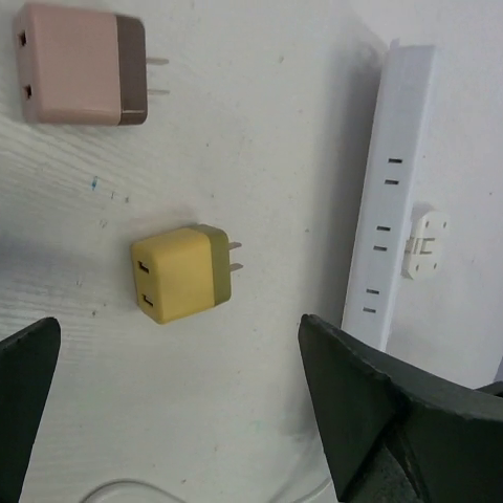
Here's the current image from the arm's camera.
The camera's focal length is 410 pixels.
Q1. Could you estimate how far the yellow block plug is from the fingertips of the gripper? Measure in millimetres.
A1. 53

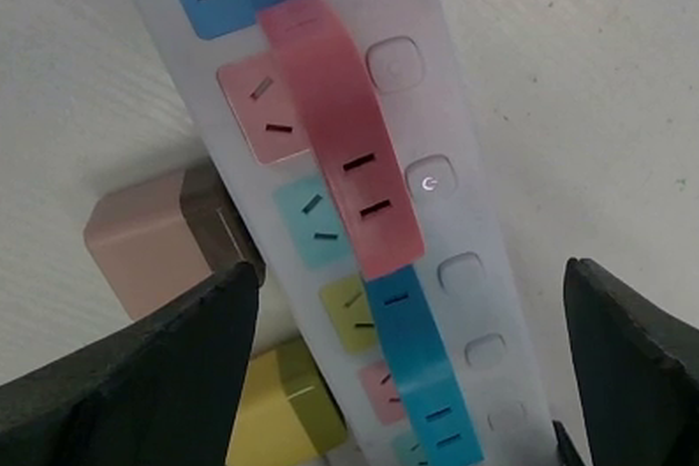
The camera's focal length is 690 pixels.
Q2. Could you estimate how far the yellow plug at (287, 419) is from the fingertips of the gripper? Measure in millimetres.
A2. 139

